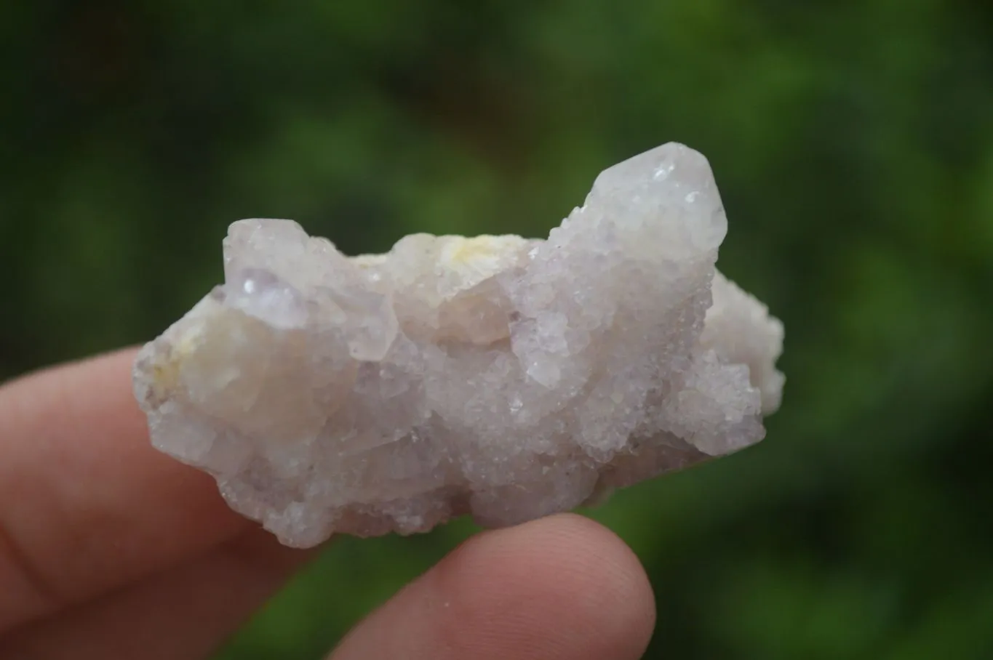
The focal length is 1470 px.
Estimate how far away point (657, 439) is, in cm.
11.4
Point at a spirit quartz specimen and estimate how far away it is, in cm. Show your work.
Position in the image: (467, 363)
Edge pixels: (149, 417), (780, 323)
Apparent size = √((780 - 149)² + (417 - 323)²) = 638 px
True size ≈ 4.7 cm
Depth = focal length · true size / apparent size = 1470 · 4.7 / 638 = 10.8 cm
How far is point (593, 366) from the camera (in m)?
0.108
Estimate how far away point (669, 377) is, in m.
0.111
